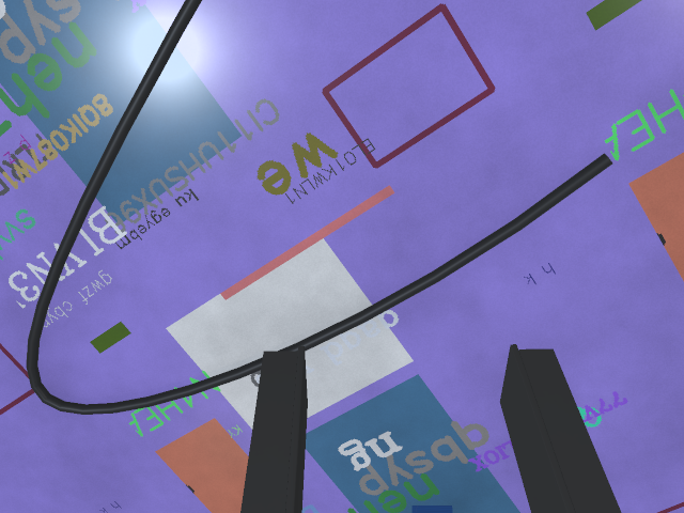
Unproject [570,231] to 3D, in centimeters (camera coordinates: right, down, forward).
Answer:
(11.4, -1.3, 31.8)

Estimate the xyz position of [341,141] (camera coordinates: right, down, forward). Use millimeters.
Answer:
(0, -56, 311)

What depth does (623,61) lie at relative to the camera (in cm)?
28.6

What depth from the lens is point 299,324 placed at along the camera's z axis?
1.152 ft

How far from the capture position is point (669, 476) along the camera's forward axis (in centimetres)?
36.7

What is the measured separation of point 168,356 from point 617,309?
0.249 m

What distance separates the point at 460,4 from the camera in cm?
28.3

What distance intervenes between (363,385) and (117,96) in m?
0.203

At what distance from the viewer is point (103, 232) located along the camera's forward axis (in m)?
0.341

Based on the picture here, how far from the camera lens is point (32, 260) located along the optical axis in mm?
351

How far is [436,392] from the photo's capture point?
36.0 centimetres

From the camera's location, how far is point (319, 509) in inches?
15.75

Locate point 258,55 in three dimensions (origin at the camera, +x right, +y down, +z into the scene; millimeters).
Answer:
(-40, -95, 299)

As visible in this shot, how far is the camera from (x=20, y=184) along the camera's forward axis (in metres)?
0.334

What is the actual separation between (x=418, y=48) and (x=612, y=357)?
0.193m
